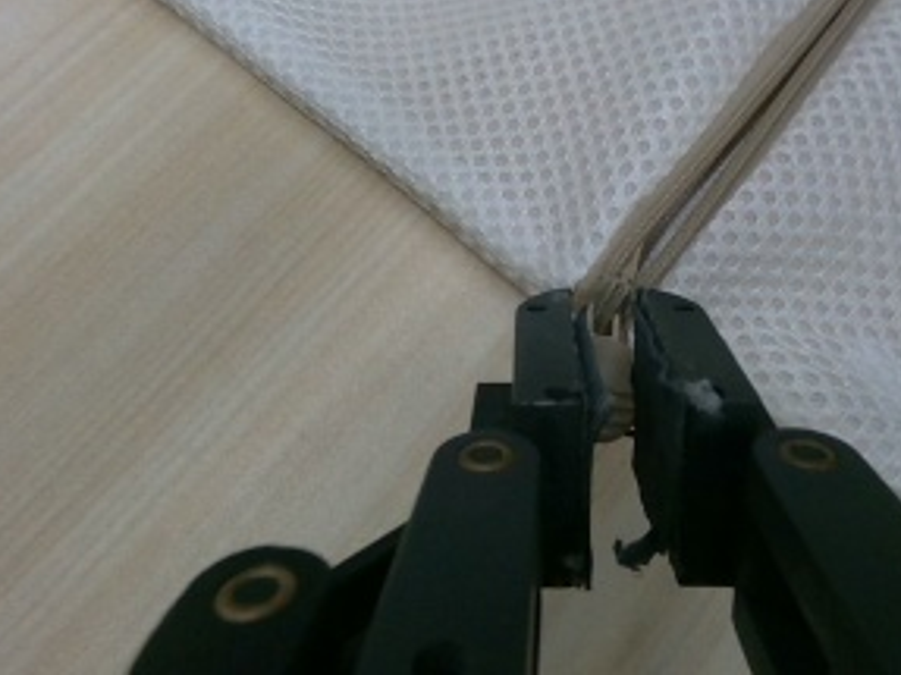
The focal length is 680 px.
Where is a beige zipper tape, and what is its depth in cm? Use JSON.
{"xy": [676, 211], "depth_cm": 13.4}
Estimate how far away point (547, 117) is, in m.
0.151
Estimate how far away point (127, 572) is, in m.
0.122
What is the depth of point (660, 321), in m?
0.094
